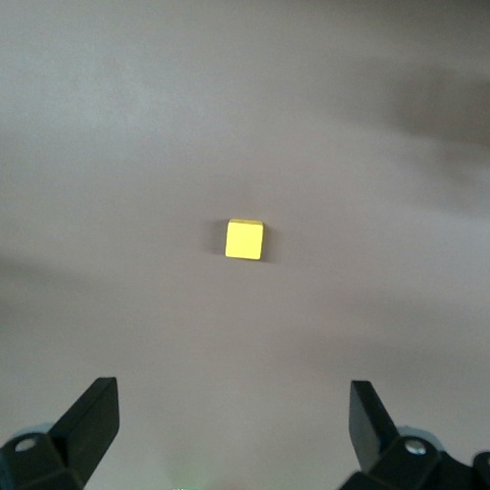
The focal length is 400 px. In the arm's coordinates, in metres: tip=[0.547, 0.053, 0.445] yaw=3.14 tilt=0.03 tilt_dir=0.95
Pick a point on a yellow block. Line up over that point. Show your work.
Yellow block: at (244, 234)
Spot straight below the gripper: (258, 248)
Error right in the picture ≈ -0.020 m
Error up in the picture ≈ 0.021 m
Picture right, in the arm's axes = (cos(yaw), sin(yaw)) = (cos(3.14), sin(3.14)) = (-1.000, 0.002)
Picture up, in the arm's axes = (-sin(yaw), cos(yaw)) = (-0.002, -1.000)
Move = error right × picture right + error up × picture up = -0.020 × (-1.000, 0.002) + 0.021 × (-0.002, -1.000) = (0.020, -0.021) m
New position = tip + move = (0.547, 0.053) + (0.020, -0.021) = (0.567, 0.032) m
Length of the move = √(0.020² + (-0.021)²) = 0.029 m
Already lined up (within 0.02 m)? 0.029 ≥ 0.02, so no
